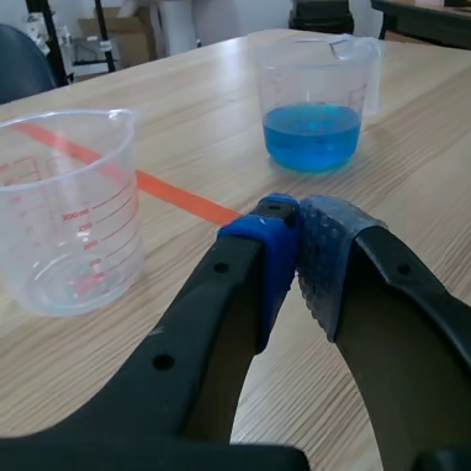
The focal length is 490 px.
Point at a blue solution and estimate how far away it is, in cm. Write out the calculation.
Location: (310, 137)
Edge pixels: (265, 136), (358, 136)
Apparent span = 358 − 265 = 93 px
Physical span ≈ 7.2 cm
Distance from the camera = focal length × physical span / apparent span = 490 × 7.2 / 93 = 37.9 cm
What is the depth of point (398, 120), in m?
0.474
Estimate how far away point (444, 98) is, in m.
0.525
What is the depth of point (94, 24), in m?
2.318
